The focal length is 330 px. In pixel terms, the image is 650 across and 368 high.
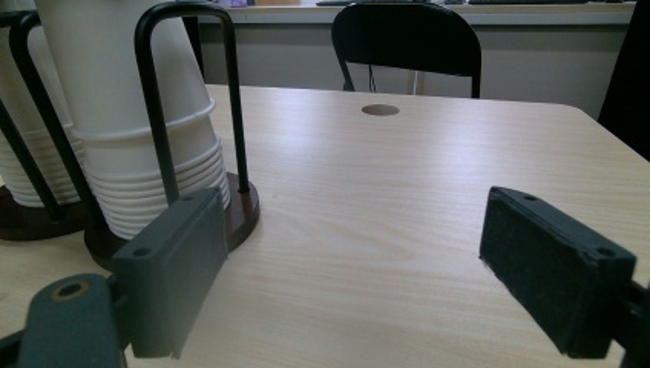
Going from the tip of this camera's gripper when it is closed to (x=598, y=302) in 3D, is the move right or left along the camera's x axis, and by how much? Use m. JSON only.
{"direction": "right", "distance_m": 0.043}

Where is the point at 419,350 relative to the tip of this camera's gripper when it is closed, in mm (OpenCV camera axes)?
(32, 63, 30)

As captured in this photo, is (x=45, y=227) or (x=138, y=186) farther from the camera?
(x=45, y=227)

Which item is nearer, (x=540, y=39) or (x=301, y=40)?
(x=540, y=39)

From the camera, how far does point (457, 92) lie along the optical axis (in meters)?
1.450

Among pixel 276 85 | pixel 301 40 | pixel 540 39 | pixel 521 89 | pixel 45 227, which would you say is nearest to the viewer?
pixel 45 227

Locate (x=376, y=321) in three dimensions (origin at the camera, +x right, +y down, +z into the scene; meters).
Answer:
(0.025, 0.064, 0.156)

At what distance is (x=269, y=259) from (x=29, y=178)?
0.154m

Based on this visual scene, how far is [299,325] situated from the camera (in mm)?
154

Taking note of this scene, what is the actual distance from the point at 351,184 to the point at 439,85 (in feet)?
4.462

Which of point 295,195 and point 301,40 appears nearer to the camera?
point 295,195

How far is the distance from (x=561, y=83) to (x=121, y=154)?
1601 millimetres

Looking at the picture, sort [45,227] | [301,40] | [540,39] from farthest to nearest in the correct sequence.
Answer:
[301,40]
[540,39]
[45,227]

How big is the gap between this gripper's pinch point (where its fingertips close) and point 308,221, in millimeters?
115

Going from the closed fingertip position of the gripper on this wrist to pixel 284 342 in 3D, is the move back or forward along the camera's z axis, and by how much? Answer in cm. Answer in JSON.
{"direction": "forward", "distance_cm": 3.5}

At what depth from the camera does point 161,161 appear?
0.159m

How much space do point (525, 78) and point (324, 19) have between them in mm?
874

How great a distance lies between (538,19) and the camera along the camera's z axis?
4.061ft

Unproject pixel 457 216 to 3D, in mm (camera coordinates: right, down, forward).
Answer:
(91, 22, 227)

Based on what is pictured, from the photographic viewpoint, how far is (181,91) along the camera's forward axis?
17.2 centimetres

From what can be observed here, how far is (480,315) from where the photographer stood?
6.19 inches

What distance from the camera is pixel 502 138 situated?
344 mm

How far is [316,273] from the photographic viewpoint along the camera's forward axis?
0.599 feet

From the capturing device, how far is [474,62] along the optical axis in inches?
31.55

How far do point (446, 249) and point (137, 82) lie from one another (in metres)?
0.187

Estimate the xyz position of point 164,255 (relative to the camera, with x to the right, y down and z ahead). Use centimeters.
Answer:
(-3.2, 1.4, 6.7)

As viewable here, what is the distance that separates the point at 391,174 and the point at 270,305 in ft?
0.525
